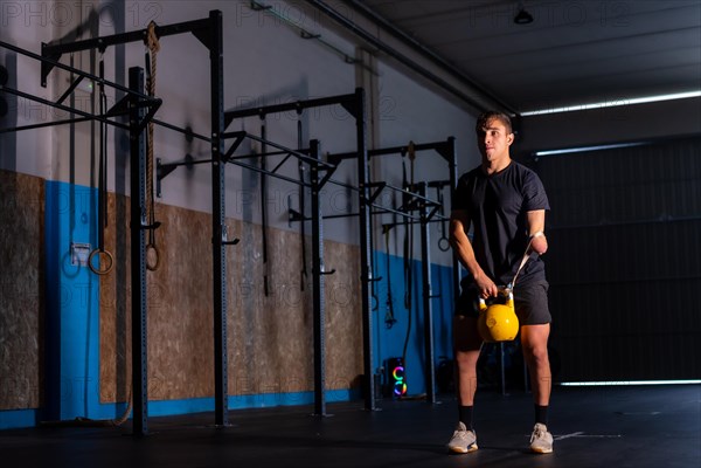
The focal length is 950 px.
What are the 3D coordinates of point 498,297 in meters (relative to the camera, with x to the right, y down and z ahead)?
(0.59, 0.25, 3.80)

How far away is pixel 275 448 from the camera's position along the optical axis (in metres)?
4.20

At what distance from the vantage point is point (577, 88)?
14156mm

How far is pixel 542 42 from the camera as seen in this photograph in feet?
39.4

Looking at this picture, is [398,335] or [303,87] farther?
[398,335]

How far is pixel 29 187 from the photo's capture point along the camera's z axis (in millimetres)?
6121

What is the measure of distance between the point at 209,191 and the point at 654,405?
4.08 metres

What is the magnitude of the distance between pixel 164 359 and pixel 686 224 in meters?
9.55

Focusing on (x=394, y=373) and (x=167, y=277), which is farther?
(x=394, y=373)

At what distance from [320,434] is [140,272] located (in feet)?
4.26

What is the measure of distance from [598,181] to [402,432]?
10.4 m

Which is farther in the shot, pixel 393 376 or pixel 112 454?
pixel 393 376

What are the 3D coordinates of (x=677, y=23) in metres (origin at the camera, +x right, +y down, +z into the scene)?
(3.92, -2.52, 11.39)

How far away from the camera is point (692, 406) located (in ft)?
24.4

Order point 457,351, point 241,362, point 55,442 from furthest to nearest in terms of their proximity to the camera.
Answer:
point 241,362, point 55,442, point 457,351

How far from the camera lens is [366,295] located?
7.46 metres

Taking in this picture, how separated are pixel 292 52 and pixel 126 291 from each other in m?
3.58

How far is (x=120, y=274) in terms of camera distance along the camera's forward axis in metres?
6.85

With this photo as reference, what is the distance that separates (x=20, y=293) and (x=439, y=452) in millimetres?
3257

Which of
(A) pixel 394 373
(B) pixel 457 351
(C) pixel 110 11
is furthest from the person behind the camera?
(A) pixel 394 373

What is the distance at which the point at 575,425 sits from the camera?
217 inches

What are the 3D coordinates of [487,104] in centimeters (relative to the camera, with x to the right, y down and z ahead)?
(213, -200, 1473)

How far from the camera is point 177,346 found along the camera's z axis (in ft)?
24.3
